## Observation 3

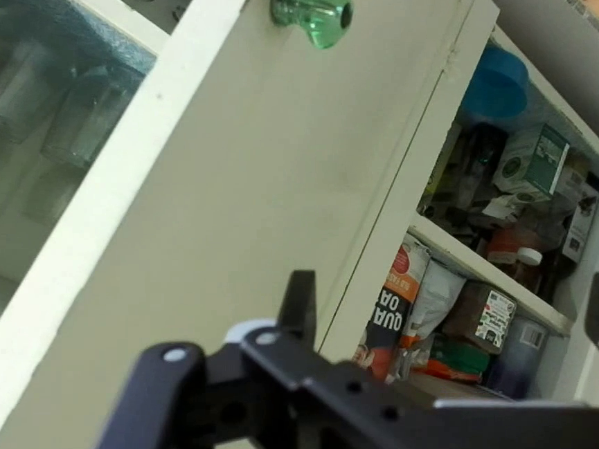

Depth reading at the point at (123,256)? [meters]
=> 0.188
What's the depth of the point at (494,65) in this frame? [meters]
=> 0.683
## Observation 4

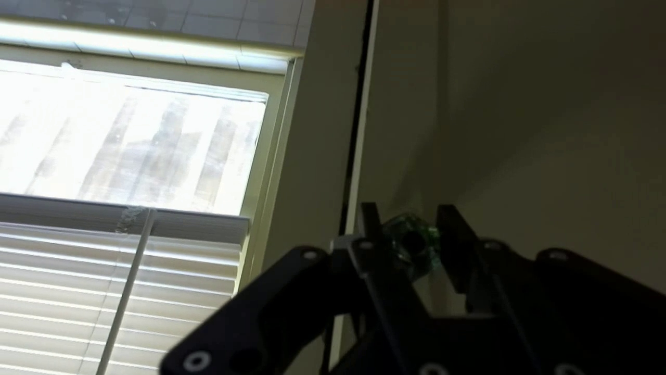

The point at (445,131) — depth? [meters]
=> 0.203
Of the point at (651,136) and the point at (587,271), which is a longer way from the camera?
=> point at (651,136)
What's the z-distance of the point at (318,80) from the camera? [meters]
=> 0.290
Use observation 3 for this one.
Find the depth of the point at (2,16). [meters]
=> 0.513
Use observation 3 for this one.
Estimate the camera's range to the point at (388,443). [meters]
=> 0.076
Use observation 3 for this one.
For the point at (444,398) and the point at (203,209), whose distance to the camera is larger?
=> point at (444,398)
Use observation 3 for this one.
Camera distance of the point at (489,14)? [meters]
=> 0.653
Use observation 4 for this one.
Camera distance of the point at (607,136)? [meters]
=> 0.208
